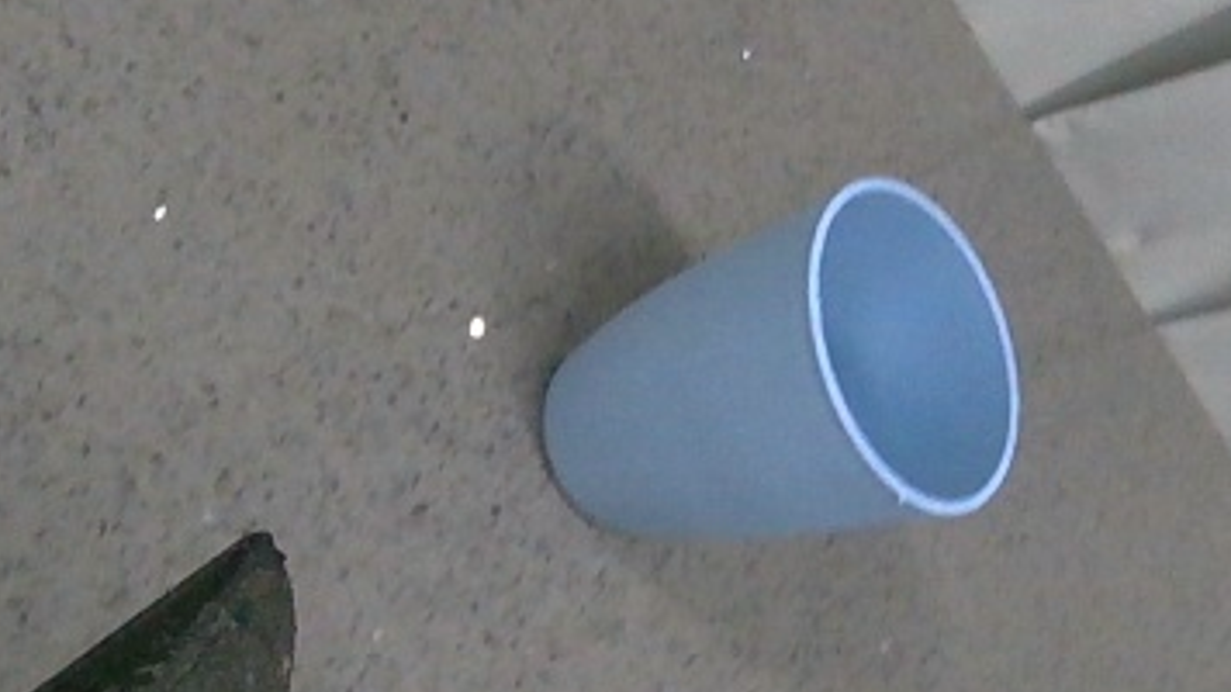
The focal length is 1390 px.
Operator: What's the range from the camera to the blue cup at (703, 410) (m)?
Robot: About 0.311m
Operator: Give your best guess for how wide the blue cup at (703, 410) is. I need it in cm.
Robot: About 7.0cm
